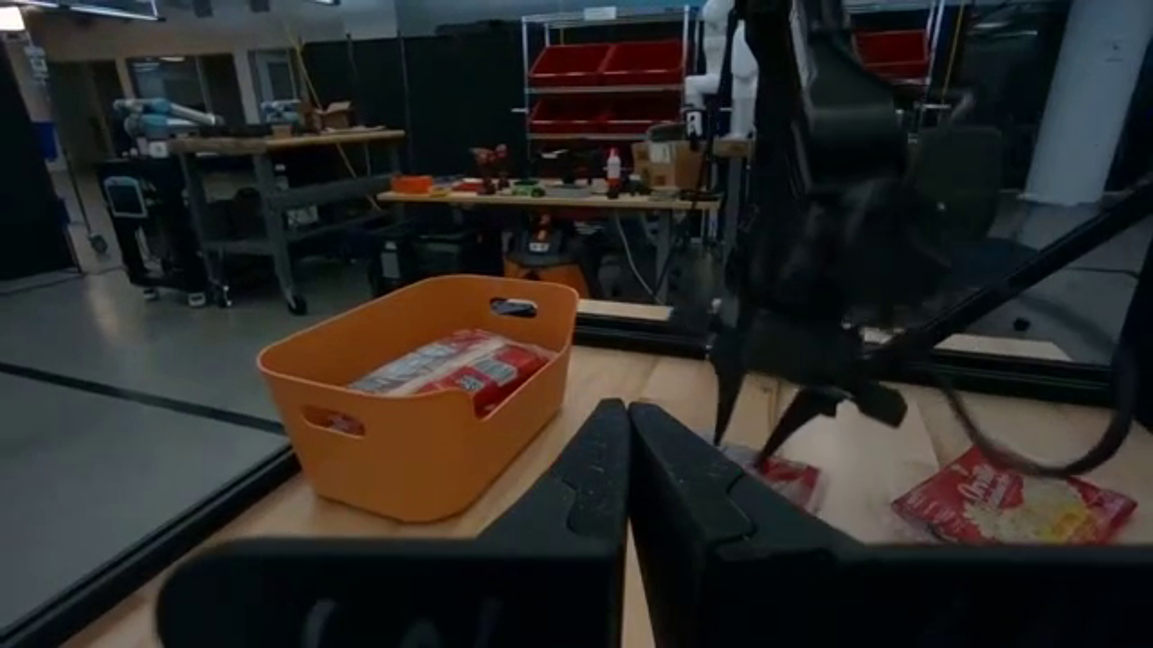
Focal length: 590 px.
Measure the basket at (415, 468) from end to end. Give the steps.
True size ~ 27.9 cm
Edges: (298, 456), (570, 341)
Apparent size = sqrt((570 - 298)**2 + (456 - 341)**2) = 295 px
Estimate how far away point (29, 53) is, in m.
4.660
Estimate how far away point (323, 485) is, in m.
0.477
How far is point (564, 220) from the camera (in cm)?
352.1
